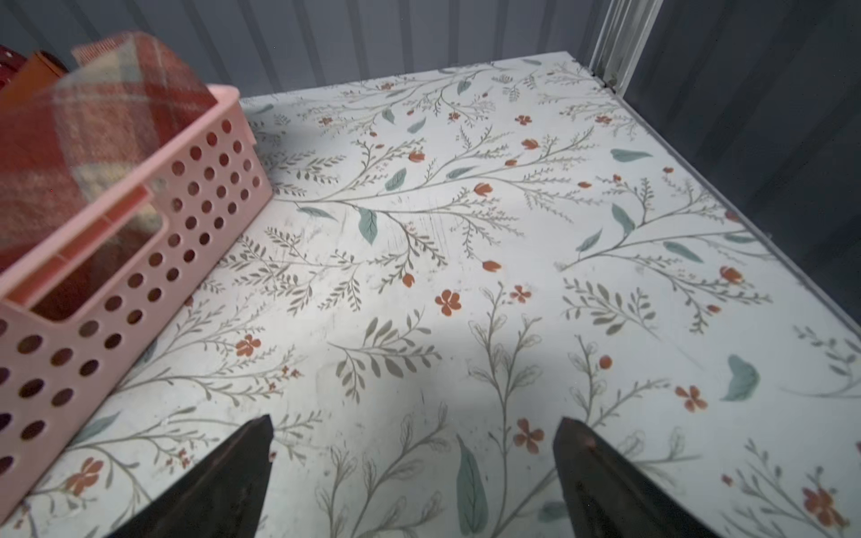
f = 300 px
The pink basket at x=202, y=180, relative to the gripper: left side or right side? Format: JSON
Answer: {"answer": "left"}
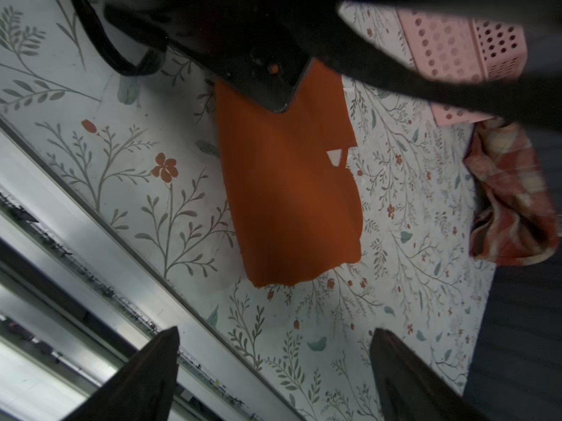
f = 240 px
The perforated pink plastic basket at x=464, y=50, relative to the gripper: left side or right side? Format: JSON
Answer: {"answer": "right"}
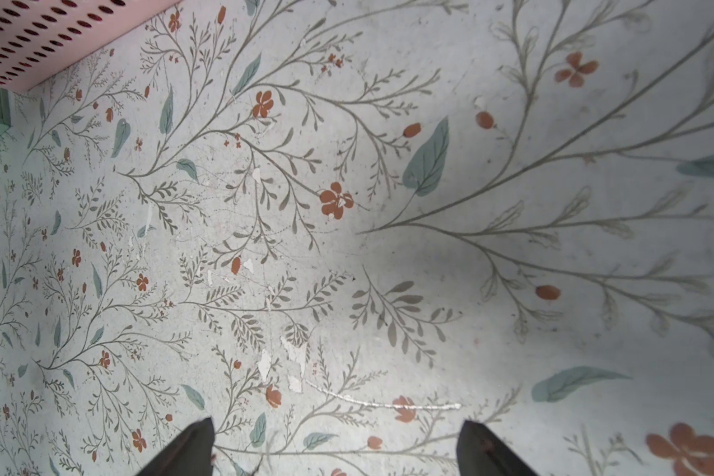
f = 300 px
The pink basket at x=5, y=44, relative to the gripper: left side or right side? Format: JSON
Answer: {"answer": "left"}
